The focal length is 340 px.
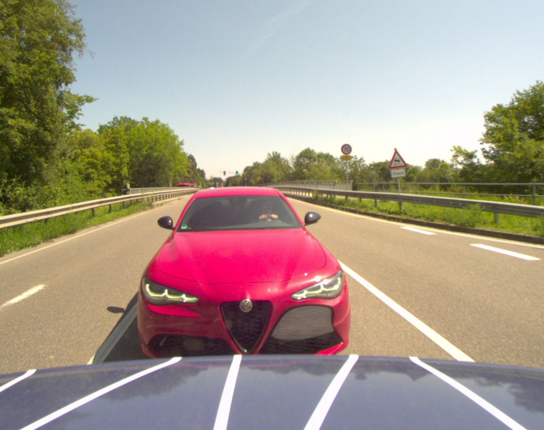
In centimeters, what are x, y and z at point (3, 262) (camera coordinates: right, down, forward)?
(-603, 106, 721)

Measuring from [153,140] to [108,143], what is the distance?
825 centimetres

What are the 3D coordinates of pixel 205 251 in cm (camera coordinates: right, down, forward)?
(-70, 36, 348)

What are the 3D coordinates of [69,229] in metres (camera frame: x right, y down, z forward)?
(-6.38, 0.46, 10.23)

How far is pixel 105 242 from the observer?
962 cm

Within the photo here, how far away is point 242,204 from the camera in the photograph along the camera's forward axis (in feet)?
14.7

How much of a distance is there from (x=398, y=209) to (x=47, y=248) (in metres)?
13.3

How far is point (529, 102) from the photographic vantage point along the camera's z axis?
27.7m

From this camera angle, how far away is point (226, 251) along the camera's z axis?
11.3 ft

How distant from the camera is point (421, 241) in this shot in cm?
933

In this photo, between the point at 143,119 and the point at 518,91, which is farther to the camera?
the point at 143,119

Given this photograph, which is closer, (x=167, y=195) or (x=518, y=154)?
(x=518, y=154)

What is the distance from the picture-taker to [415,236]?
10120mm

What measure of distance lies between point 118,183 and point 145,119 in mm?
14551

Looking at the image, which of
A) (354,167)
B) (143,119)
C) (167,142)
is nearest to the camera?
(167,142)

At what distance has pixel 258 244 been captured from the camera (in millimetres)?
3804

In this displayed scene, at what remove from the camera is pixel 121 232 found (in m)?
11.5

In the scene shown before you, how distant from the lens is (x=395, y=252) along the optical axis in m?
7.93

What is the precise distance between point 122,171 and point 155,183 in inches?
315

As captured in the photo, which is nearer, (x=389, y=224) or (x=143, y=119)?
(x=389, y=224)

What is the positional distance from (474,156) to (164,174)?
164 feet

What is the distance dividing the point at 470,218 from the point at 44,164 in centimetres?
1624

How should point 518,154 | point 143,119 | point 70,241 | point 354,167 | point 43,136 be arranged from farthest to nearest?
point 354,167
point 143,119
point 518,154
point 43,136
point 70,241
